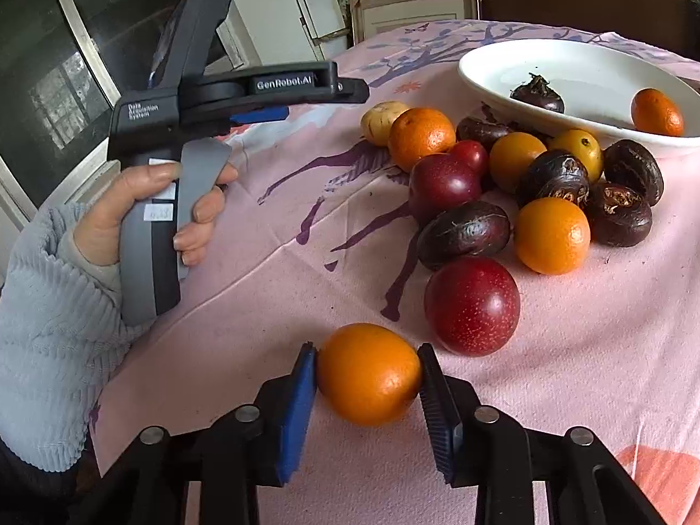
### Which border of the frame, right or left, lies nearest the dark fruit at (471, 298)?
right

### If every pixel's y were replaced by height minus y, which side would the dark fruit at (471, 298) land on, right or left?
right

